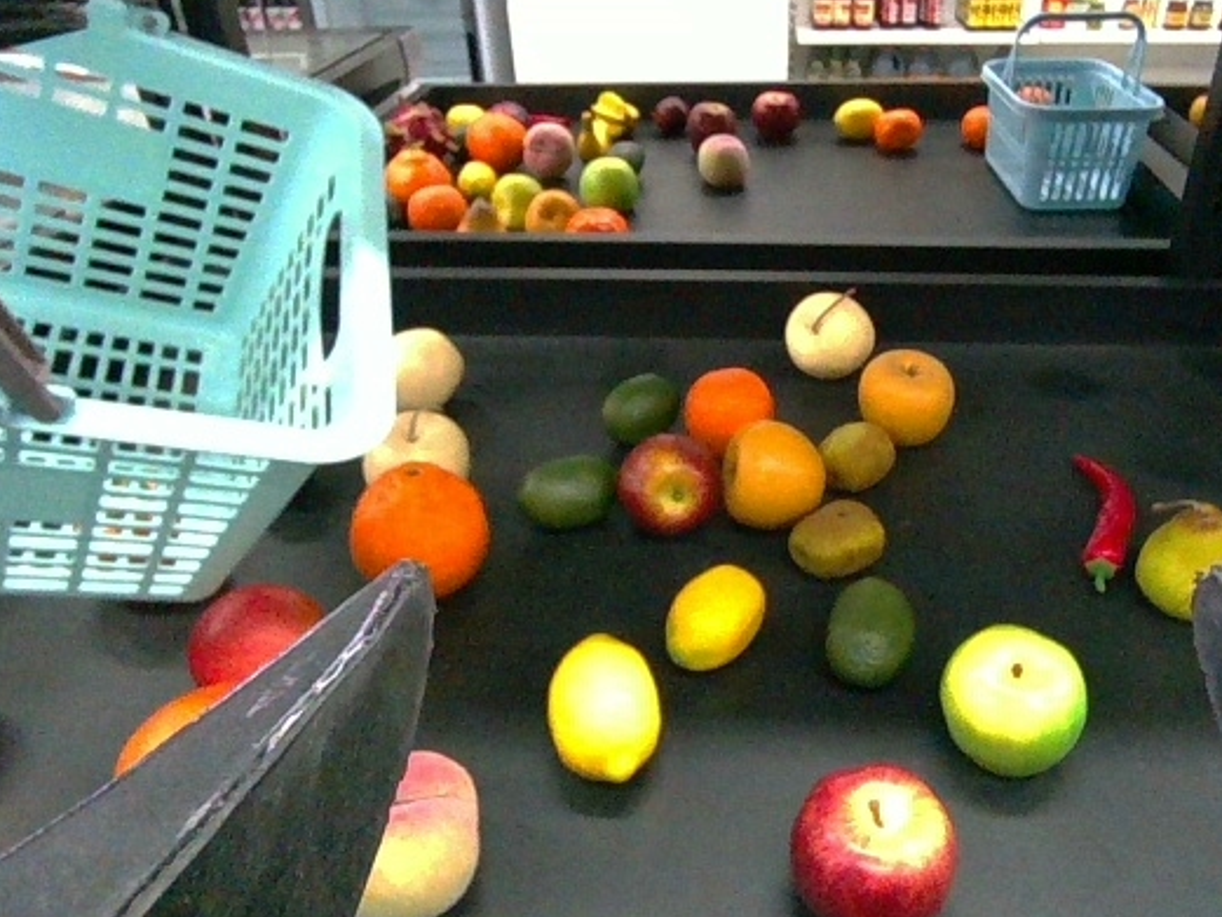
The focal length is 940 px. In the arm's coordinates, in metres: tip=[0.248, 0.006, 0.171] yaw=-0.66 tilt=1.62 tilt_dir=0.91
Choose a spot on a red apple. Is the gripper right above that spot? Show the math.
Red apple: pixel (876, 850)
Where the gripper would land: below the image
Gap right in the image ≈ 0.052 m
Gap up in the image ≈ 0.220 m
Image right, in the arm's axes = (cos(yaw), sin(yaw)) = (cos(-0.66), sin(-0.66)) = (0.790, -0.613)
Image up, in the arm's axes = (-sin(yaw), cos(yaw)) = (0.613, 0.790)
Move = gap right * image right + gap up * image up = 0.052 * (0.790, -0.613) + 0.220 * (0.613, 0.790) = (0.176, 0.142) m
Goal = tip + move = (0.248, 0.006) + (0.176, 0.142) = (0.424, 0.148) m
Length of the move = sqrt(0.176^2 + 0.142^2) = 0.226 m
Lined up (within 0.02 m)? 0.226 >= 0.02, so no
